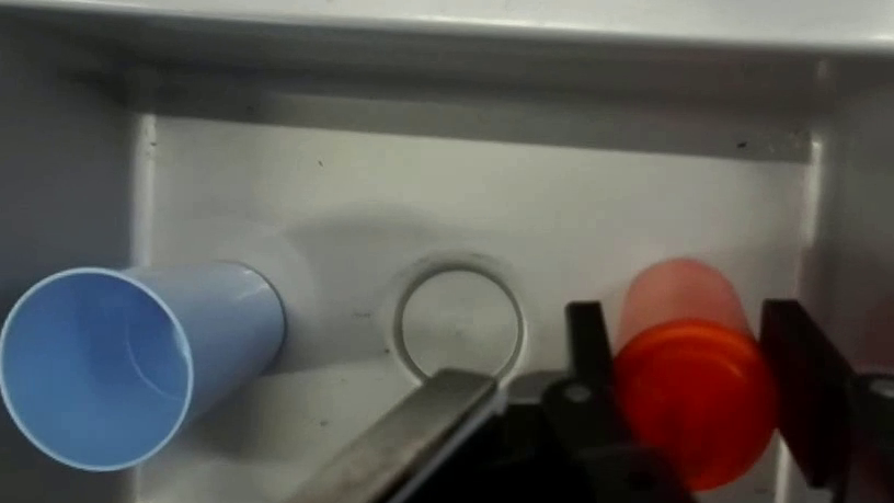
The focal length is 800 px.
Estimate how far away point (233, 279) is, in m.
0.23
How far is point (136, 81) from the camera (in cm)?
24.8
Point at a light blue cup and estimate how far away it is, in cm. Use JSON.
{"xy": [129, 343], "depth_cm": 21.6}
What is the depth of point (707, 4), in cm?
16.9
